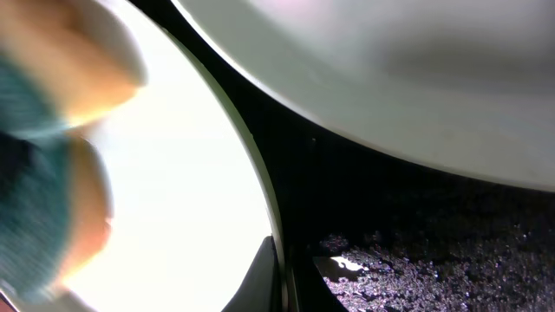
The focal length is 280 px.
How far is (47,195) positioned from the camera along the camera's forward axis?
0.375 ft

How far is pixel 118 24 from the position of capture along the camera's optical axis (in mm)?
87

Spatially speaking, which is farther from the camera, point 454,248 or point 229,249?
point 229,249

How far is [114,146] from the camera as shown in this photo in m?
0.109

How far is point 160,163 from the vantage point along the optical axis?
4.04 inches

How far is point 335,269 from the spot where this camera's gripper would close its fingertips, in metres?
0.021

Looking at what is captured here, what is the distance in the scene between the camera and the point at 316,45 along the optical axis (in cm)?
6.5

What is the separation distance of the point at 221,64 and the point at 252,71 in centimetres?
2.2

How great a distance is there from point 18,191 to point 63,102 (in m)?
0.049

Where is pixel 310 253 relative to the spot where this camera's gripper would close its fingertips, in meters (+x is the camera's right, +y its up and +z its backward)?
(0.013, 0.001, -0.002)

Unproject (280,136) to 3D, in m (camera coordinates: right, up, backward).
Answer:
(0.002, 0.005, -0.085)

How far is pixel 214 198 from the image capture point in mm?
98

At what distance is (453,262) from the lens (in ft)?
0.261

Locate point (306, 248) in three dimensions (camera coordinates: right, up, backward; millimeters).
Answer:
(11, -32, -96)

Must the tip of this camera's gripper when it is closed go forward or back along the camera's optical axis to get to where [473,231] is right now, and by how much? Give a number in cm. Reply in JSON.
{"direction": "back", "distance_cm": 2.0}

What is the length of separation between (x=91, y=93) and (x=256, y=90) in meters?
0.058

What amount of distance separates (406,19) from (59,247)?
5.97 inches

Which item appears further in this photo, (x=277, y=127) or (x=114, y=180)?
(x=114, y=180)

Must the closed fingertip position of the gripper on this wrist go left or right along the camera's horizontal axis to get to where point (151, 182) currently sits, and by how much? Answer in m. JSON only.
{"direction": "left", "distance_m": 0.047}

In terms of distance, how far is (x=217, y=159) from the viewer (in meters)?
0.092

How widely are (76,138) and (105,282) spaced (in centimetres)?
7.6

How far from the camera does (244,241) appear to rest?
0.321 ft

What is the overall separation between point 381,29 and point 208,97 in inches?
2.00

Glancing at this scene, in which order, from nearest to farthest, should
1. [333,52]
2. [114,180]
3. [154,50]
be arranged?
[333,52] < [154,50] < [114,180]

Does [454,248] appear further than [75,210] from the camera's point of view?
No

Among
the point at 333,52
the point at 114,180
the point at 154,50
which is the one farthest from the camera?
the point at 114,180

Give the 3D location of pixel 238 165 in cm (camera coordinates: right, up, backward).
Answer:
(-1.2, -0.4, -9.0)
